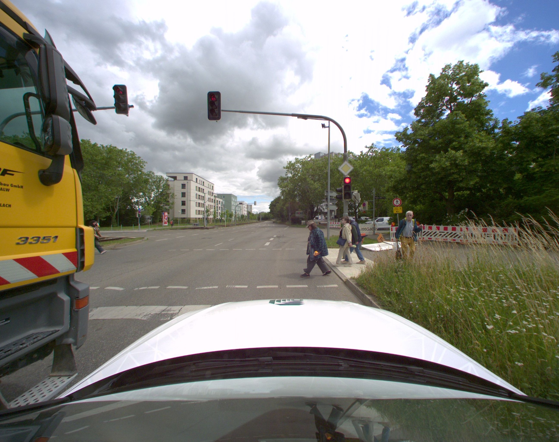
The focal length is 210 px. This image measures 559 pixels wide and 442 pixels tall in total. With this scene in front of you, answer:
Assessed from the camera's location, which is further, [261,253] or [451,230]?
[451,230]

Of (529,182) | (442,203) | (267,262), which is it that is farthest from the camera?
(442,203)

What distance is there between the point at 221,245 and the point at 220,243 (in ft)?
3.64

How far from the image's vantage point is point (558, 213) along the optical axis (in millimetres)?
10240

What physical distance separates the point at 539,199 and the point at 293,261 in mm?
12603

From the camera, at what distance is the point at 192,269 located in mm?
6686

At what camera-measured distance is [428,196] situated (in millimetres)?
18795

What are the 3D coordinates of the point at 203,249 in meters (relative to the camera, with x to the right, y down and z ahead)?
(-4.28, 1.56, 11.25)

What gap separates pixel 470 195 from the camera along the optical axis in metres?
14.9

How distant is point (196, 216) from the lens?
252 feet

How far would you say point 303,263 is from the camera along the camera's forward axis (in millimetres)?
7524

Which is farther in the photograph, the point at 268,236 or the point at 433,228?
the point at 268,236

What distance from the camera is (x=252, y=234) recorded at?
22.2 meters

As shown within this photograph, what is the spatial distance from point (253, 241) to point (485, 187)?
1630 cm

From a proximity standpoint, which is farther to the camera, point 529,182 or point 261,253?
point 529,182

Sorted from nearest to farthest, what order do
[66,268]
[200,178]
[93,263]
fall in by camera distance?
[66,268], [93,263], [200,178]

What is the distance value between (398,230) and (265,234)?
16755 millimetres

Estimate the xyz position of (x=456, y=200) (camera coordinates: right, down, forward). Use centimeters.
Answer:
(1310, -147, 1582)

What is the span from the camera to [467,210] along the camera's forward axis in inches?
622

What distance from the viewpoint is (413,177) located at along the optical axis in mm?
15085

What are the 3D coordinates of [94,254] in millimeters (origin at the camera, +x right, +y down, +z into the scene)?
(-1582, 288, 1749)

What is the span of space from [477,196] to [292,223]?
40250 mm

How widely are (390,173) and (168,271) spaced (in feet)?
61.6
